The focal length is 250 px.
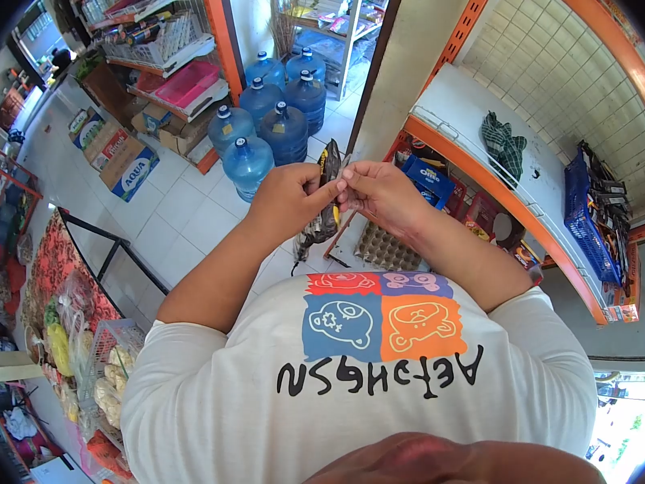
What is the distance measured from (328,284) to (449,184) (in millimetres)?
643

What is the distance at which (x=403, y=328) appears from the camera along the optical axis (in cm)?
20.9

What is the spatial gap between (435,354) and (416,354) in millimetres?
16

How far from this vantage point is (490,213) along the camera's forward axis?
0.908 metres

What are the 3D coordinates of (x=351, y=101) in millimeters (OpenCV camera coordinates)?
(245, -1197, 1858)

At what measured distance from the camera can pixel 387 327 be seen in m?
0.215

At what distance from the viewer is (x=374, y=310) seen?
23.0cm

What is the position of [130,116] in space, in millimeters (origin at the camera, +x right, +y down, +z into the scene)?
(-1592, -1052, 1386)

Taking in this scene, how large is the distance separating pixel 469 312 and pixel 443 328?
1.52 inches

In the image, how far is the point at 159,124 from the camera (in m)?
1.258

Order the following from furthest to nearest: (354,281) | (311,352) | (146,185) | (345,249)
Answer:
(146,185) → (345,249) → (354,281) → (311,352)

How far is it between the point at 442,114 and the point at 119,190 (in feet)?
6.565

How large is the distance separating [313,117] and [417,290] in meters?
1.583

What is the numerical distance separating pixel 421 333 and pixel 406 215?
13.0 centimetres

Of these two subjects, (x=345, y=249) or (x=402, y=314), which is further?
(x=345, y=249)

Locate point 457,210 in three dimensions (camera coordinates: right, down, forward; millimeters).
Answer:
(500, -121, 821)

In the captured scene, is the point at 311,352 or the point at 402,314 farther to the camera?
the point at 402,314

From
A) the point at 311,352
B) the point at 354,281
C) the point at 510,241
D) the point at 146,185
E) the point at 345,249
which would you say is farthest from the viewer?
the point at 146,185

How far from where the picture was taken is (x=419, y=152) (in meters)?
0.773

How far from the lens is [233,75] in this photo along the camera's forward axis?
1.123 m

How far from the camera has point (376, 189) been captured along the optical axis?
270 mm

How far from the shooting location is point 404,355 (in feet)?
0.612

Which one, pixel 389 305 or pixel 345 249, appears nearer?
pixel 389 305
